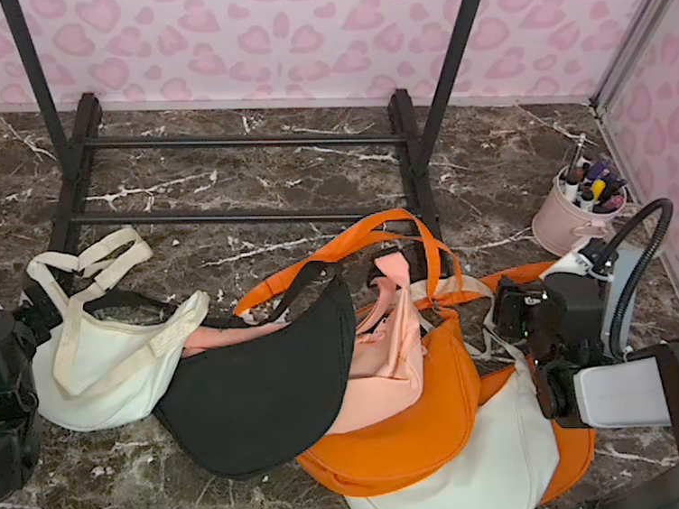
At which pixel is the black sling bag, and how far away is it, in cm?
(248, 399), 85.4 cm
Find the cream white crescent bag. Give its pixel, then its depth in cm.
(503, 476), 78.6 cm
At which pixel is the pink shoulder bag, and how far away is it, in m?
(387, 368), 0.820 m
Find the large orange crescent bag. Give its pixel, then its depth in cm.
(575, 445), 79.9 cm
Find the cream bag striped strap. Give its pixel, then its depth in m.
(90, 370), 0.898 m
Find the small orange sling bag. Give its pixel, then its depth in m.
(425, 451), 0.791 m
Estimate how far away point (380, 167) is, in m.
1.136
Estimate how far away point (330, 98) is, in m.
1.251
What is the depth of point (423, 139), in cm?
103.0
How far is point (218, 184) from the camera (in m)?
1.119
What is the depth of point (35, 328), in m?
0.813
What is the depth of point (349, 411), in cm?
79.9
